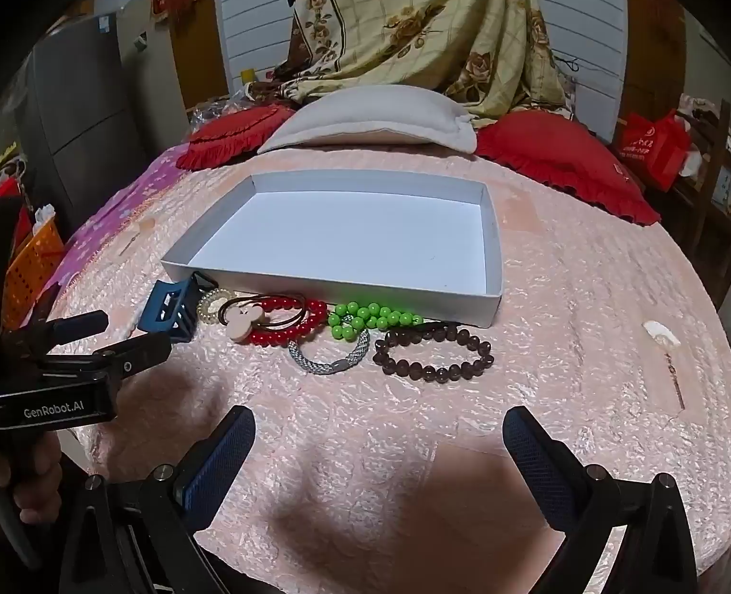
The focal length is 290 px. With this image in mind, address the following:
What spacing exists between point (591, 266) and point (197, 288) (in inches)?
16.56

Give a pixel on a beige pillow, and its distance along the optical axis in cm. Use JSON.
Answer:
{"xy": [372, 121], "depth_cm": 46.5}

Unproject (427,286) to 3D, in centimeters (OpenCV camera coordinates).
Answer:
(5.3, -0.9, 25.0)

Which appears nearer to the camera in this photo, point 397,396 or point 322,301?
point 397,396

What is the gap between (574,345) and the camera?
19.5cm

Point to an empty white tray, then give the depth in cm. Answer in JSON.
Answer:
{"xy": [323, 284], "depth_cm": 22.1}

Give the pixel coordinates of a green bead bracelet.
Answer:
(367, 318)

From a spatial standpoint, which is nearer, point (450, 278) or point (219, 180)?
point (450, 278)

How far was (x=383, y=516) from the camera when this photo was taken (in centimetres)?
13.0

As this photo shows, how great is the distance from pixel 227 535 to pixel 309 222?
317mm

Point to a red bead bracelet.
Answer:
(280, 337)

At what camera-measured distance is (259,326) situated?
222 millimetres

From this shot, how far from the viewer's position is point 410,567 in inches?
4.19

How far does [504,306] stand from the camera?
0.230m

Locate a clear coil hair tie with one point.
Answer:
(214, 305)

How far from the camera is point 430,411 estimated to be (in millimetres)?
174

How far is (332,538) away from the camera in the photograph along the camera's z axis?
122 mm

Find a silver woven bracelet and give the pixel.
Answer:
(329,361)

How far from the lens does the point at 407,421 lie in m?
0.171

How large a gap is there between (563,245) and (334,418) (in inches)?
12.21

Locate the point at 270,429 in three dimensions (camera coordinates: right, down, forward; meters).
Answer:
(-0.063, 0.085, 0.172)

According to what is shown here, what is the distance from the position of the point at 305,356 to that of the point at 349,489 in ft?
0.329

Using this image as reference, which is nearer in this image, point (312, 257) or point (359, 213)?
point (312, 257)
